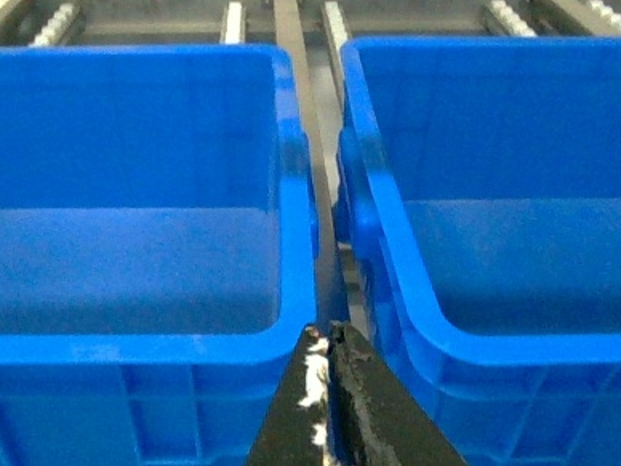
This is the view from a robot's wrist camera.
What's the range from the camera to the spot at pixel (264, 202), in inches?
22.5 inches
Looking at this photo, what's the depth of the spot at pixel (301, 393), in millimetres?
84 millimetres
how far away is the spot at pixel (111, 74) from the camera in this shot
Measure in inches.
19.4 inches
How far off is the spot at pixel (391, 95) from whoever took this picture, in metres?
0.520 metres
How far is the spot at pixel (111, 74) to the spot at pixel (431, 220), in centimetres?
29.5 centimetres
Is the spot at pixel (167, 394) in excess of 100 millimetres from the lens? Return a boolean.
true
